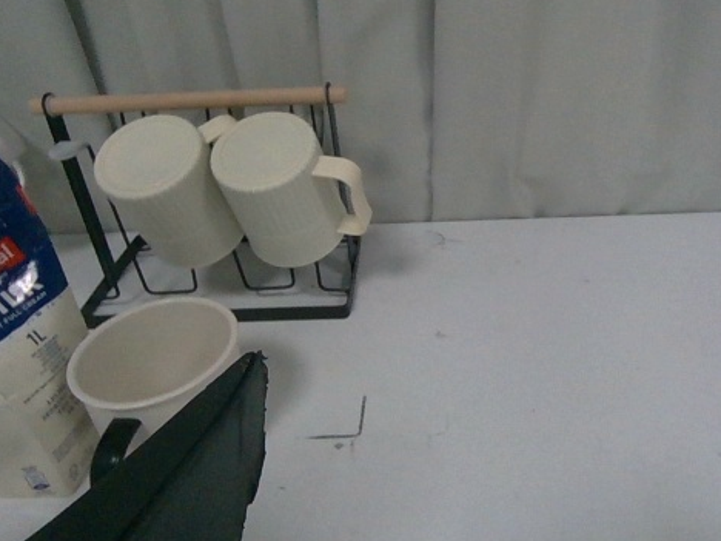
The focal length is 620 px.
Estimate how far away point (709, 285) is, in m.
0.541
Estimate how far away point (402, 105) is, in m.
0.550
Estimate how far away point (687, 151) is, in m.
0.595
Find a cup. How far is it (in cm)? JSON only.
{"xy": [156, 358], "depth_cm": 40.4}
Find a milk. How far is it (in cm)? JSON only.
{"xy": [2, 335], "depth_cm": 32.0}
